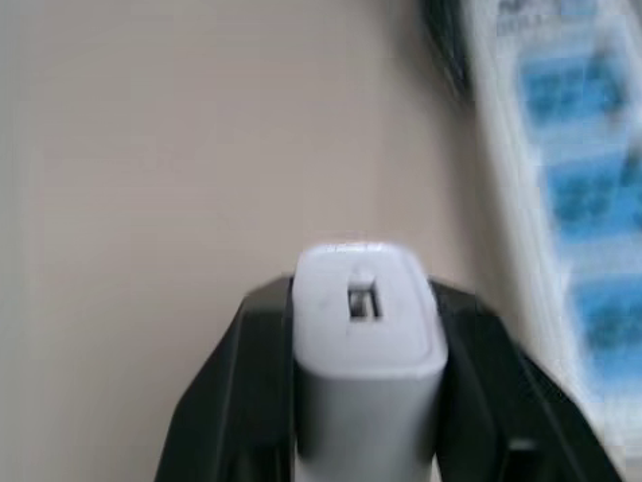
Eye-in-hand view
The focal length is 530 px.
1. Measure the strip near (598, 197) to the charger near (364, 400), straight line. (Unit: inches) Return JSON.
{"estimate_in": 5.3}
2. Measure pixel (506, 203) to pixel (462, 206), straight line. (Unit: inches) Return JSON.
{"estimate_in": 0.6}
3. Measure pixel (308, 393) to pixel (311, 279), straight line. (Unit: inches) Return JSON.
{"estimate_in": 0.8}
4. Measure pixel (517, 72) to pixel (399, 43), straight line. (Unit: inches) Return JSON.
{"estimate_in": 2.1}
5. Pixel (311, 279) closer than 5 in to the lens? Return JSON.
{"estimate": true}
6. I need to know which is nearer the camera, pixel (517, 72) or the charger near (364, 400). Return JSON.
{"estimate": "charger near (364, 400)"}
